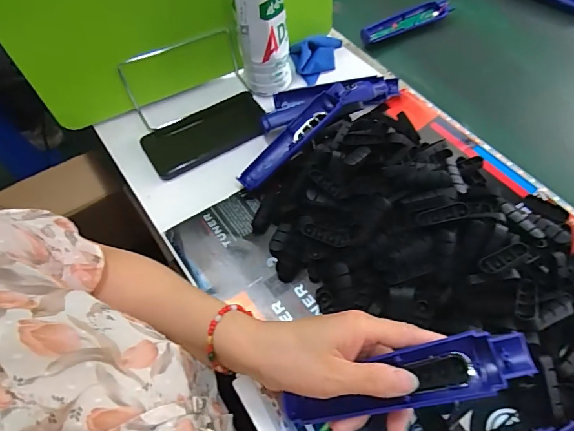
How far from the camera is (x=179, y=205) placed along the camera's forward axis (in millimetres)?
486

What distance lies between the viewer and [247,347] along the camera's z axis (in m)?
0.308

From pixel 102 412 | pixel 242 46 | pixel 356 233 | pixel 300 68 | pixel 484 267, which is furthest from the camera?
pixel 300 68

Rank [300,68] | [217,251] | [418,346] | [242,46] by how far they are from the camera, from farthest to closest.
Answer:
[300,68], [242,46], [217,251], [418,346]

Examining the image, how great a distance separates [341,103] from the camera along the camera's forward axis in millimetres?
486

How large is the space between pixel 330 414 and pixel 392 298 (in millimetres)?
106

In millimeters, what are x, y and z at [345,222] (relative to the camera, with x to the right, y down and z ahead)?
(61, 6, 411)

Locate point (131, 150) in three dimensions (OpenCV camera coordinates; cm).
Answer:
(-19.2, -8.5, 53.2)

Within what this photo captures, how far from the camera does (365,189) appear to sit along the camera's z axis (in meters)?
0.415

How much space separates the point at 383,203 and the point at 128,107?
1.239 feet

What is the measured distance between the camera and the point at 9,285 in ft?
0.874

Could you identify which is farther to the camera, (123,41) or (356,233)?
(123,41)

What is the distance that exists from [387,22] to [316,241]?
1.391 feet

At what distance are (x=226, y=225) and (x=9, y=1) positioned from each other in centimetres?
29.0

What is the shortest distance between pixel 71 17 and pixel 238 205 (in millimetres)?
251

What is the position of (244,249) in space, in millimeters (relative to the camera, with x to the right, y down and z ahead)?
(-42, 34, 450)

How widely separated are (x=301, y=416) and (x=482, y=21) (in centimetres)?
64.9

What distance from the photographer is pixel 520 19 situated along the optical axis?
0.636 meters

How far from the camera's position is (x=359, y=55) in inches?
23.97

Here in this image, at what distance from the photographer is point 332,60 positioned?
600mm

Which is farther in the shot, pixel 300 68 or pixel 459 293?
pixel 300 68

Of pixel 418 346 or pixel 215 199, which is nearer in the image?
pixel 418 346

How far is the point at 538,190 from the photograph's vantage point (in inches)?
17.45
